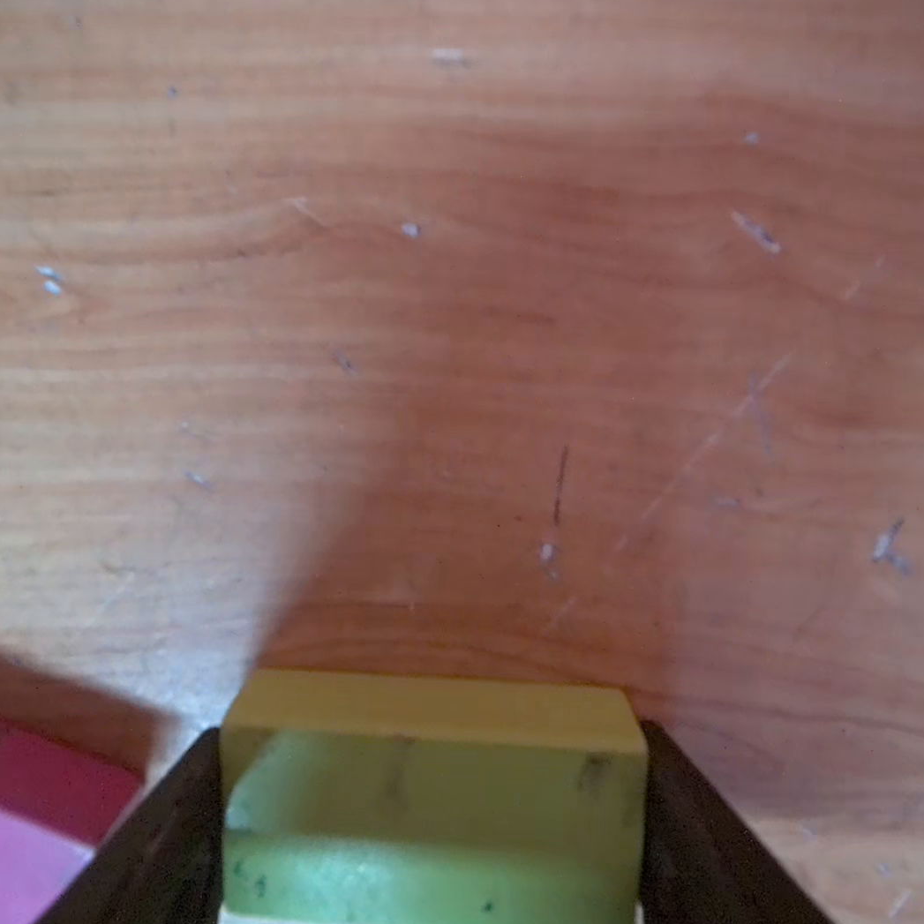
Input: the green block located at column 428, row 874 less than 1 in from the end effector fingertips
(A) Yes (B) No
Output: (A)
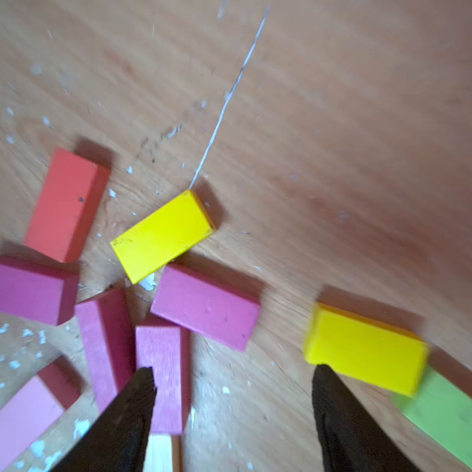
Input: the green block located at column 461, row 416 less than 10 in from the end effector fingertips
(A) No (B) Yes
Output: (B)
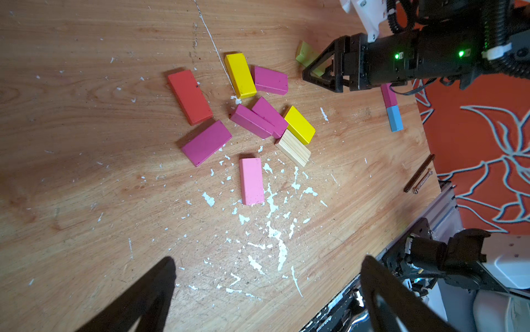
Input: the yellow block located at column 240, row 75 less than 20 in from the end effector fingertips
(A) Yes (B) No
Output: (A)
